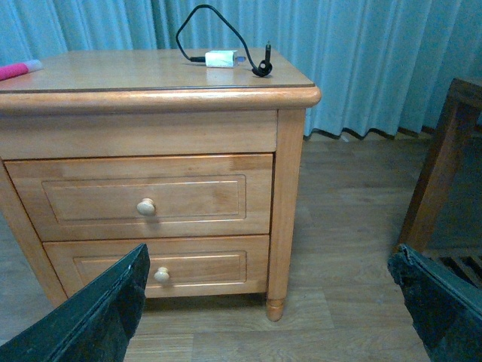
Relative to my fingers, the round pale knob at (x=146, y=207) is on my left.
Seen from the camera, the round pale knob at (x=146, y=207) lies at a depth of 433 millimeters.
The left/right gap between the gripper fingers and the drawer at (x=91, y=199) measures 232 millimeters to the left.
